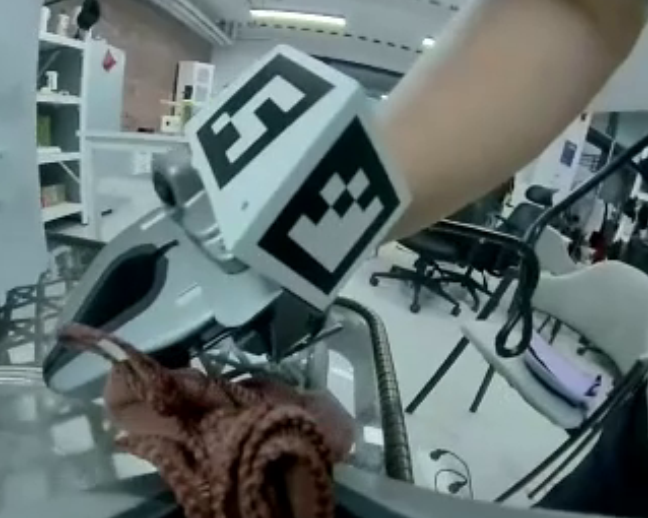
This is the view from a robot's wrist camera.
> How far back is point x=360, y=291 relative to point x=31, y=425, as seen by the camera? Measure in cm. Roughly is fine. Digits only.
214
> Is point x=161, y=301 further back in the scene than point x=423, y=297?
no
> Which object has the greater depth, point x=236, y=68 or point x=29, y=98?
point x=236, y=68
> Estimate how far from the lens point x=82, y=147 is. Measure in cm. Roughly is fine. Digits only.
196
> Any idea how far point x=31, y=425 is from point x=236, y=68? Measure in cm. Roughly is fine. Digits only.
638
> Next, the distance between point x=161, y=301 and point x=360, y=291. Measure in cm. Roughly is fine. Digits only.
216
